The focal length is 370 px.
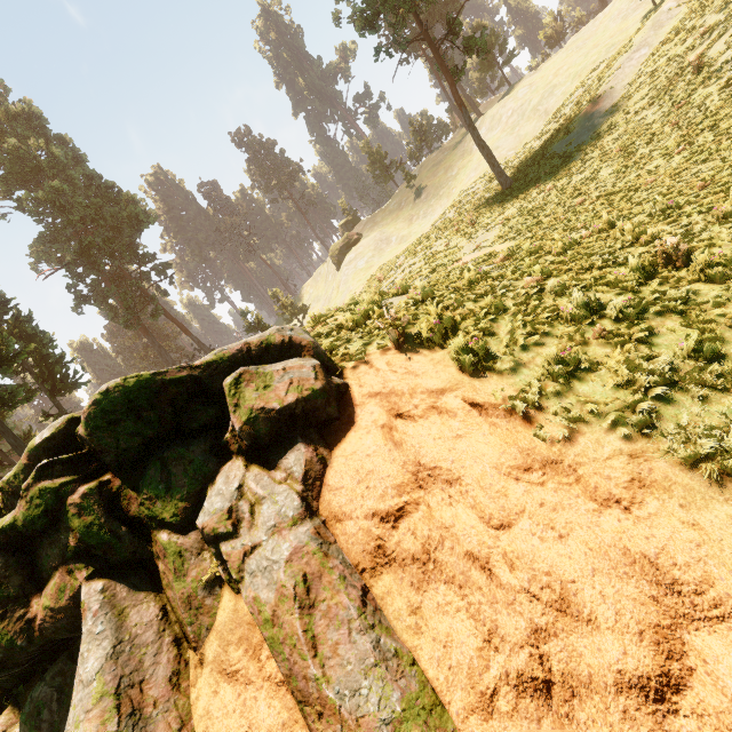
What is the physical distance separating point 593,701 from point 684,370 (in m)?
4.28

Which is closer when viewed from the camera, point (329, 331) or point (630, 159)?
point (329, 331)

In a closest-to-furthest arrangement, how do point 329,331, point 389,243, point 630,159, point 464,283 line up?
1. point 329,331
2. point 464,283
3. point 630,159
4. point 389,243

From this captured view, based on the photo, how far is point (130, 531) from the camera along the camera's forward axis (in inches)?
229

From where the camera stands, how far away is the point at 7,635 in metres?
5.78

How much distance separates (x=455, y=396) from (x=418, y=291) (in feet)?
14.4

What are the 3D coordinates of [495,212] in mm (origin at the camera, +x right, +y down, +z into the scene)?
(7598, -9004, 21422)

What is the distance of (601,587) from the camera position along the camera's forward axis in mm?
3797

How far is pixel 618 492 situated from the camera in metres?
4.29

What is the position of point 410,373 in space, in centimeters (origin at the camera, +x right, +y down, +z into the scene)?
(79, 13, 657)

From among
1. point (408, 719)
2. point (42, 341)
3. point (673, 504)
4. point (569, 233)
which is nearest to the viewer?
point (408, 719)

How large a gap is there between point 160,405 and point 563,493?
19.4 feet

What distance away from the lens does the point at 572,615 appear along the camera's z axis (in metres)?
3.75

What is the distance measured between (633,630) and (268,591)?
3.83 metres

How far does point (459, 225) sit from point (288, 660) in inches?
927

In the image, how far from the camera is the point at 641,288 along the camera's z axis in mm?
7012

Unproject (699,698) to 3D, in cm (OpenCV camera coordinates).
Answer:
(290, 289, 319)

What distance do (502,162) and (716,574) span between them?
36029mm

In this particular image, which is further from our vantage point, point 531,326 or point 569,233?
point 569,233

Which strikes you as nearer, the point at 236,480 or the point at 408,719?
the point at 408,719

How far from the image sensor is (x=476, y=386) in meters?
6.02

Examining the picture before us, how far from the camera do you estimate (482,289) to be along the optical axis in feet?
29.1

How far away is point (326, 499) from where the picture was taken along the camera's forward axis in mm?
5195
